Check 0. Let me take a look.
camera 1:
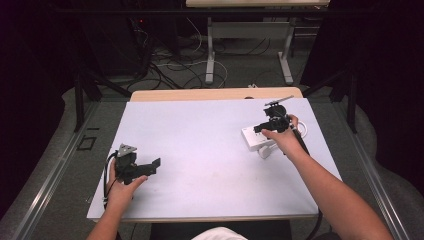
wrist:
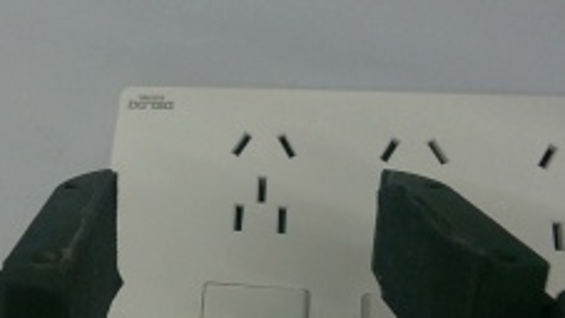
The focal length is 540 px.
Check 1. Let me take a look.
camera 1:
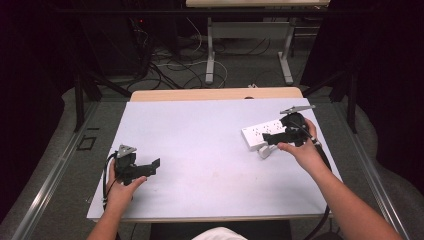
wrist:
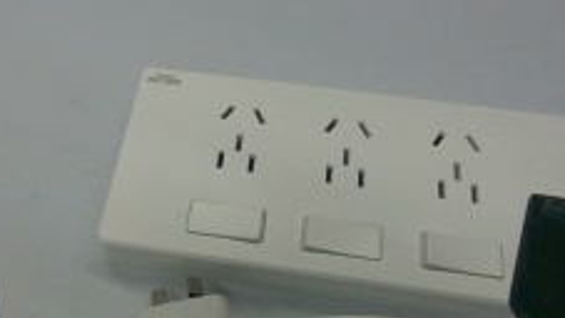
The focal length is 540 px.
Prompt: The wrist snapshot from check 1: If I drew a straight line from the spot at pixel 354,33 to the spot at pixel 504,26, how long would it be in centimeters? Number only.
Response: 7.8

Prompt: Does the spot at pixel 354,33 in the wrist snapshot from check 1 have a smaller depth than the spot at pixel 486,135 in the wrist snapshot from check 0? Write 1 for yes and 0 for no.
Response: 0

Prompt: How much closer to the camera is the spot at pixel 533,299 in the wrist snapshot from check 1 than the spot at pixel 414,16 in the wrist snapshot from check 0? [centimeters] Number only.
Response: 12.0

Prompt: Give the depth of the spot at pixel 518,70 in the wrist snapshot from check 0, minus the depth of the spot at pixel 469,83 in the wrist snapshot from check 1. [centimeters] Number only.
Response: -7.8

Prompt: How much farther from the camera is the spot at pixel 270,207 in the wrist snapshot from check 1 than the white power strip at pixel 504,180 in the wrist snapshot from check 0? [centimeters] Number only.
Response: 4.7

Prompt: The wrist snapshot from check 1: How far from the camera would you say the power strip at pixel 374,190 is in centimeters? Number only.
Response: 22.1

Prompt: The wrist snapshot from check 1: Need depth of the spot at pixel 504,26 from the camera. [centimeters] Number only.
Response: 30.5

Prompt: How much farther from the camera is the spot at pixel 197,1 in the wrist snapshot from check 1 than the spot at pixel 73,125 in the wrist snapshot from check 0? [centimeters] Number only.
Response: 10.1

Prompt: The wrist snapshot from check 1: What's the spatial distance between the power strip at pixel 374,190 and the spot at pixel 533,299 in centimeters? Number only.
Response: 12.8

